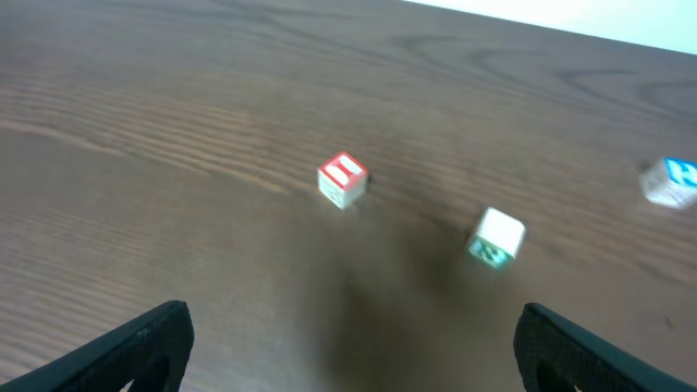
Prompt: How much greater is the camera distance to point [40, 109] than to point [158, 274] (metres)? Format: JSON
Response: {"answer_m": 0.081}

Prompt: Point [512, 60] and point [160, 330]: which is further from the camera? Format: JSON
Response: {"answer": "point [512, 60]"}

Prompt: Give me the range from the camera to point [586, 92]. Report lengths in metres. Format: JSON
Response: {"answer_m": 0.414}

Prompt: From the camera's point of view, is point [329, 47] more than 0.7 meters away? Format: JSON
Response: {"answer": false}

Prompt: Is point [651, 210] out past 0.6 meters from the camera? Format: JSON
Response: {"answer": false}

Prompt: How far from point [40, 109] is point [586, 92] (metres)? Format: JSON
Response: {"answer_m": 0.589}

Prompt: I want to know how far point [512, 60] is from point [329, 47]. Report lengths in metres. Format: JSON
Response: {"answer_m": 0.228}

